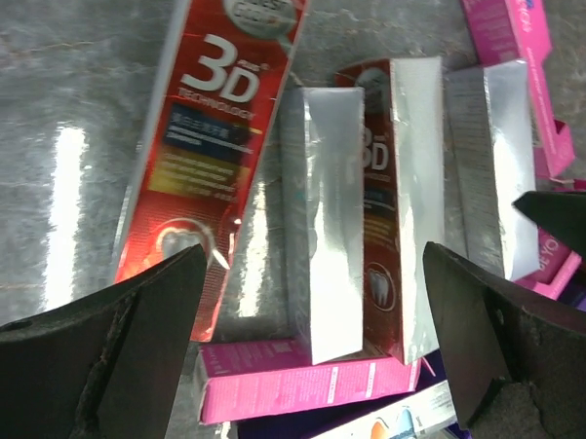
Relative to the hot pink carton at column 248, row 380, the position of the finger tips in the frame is higher.
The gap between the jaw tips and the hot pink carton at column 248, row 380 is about 12.6 centimeters.
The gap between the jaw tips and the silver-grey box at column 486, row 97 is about 18.5 centimeters.
